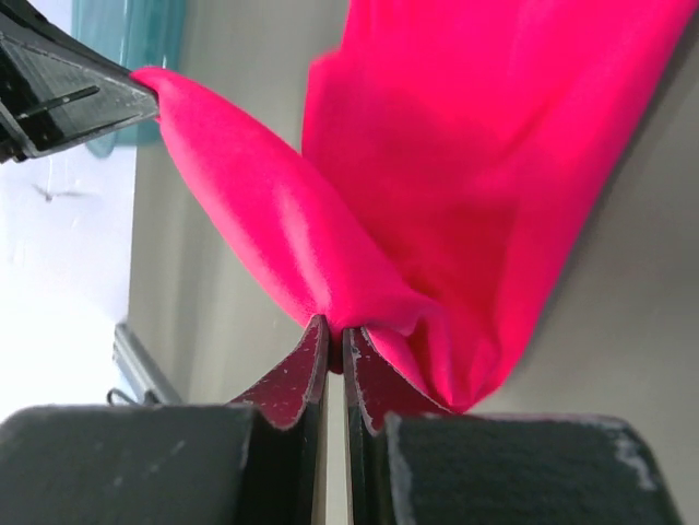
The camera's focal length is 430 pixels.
Q: whats closer to the camera the spot at pixel <461, 391> or the spot at pixel <344, 271>
A: spot at pixel <344, 271>
Q: Which is farther away in this picture, the spot at pixel <383, 405> or the spot at pixel <111, 36>?
A: spot at pixel <111, 36>
Q: is the spot at pixel <359, 96> more distant from the lens than the spot at pixel <27, 221>
A: no
Q: I want to know how far the spot at pixel <359, 96> is from the spot at pixel <27, 221>. [inches] Just the number.
A: 26.0
Q: Checking: how far is the spot at pixel <304, 32> from my camera right now in inches? Just the number.
A: 14.6
Q: I need the actual distance from the spot at pixel <461, 391> to the spot at pixel <304, 32>, not the on-screen one. [inches] Just the number.
A: 12.6
